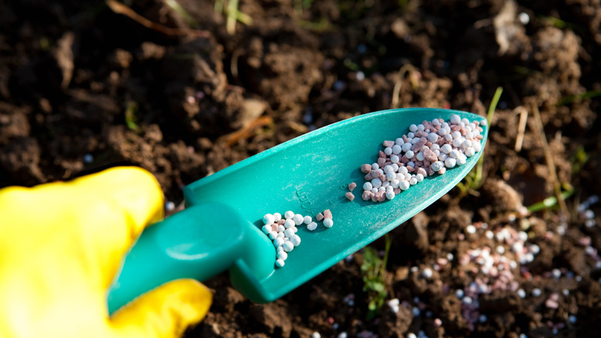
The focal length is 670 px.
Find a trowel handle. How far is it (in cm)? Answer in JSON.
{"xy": [189, 251], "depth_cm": 30.5}
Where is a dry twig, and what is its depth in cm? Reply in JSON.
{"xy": [550, 162], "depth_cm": 43.4}
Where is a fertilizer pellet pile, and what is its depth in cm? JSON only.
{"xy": [419, 157], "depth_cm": 36.4}
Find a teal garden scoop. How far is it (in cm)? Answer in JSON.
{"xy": [280, 191], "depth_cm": 35.7}
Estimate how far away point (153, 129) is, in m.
0.417
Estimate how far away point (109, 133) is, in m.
0.411
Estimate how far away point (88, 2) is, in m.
0.462
